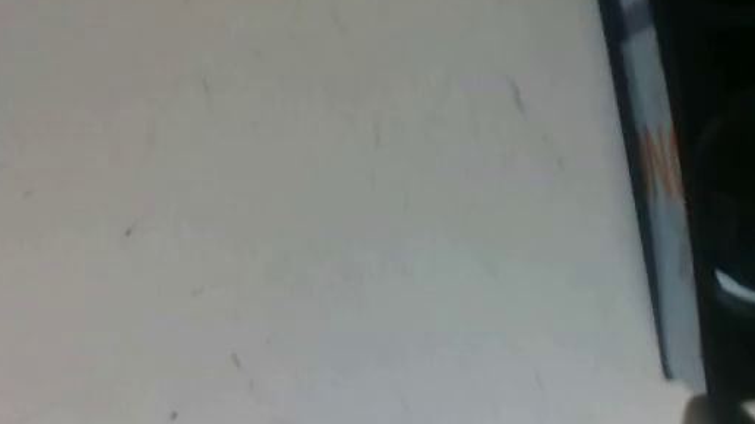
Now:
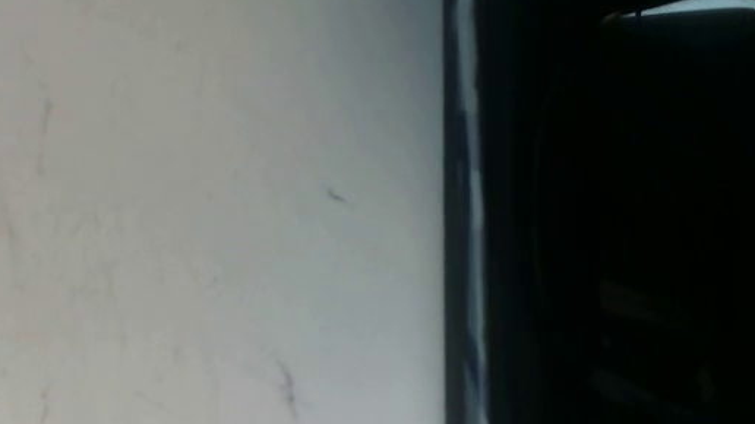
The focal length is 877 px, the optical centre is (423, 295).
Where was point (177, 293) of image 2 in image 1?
[433, 35]
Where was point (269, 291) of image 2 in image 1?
[486, 23]
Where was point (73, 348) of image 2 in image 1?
[380, 82]
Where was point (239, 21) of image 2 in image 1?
out of view
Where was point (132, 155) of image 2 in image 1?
out of view
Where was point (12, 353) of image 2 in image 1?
[347, 92]
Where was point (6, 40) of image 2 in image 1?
out of view
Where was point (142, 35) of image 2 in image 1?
out of view
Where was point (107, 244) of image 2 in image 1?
[389, 14]
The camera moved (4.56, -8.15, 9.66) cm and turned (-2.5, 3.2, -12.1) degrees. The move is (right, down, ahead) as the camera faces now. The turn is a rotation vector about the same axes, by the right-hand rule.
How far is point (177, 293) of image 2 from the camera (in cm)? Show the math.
Match in image 1: (433, 35)
Lens distortion: small
Without the rotation = (433, 35) rotated by (2.5, -3.2, 12.1) degrees = (443, -4)
Disparity in y = -4 - 293 = -297 px
Pixels from centre = -4 - 295 = -299 px
Depth = (focal length * move down - pixels from centre * move ahead) / disparity = (877 * (-8.15) - (-299) * 9.66) / (-297) = (-7147.55 - (-2888.34)) / (-297) = -4259.21 / (-297) = 14.3 cm
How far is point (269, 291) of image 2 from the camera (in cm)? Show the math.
Match in image 1: (486, 23)
Lens distortion: small
Without the rotation = (486, 23) rotated by (2.5, -3.2, 12.1) degrees = (498, -4)
Disparity in y = -4 - 291 = -295 px
Pixels from centre = -4 - 295 = -299 px
Depth = (focal length * move down - pixels from centre * move ahead) / disparity = (877 * (-8.15) - (-299) * 9.66) / (-295) = (-7147.55 - (-2888.34)) / (-295) = -4259.21 / (-295) = 14.4 cm
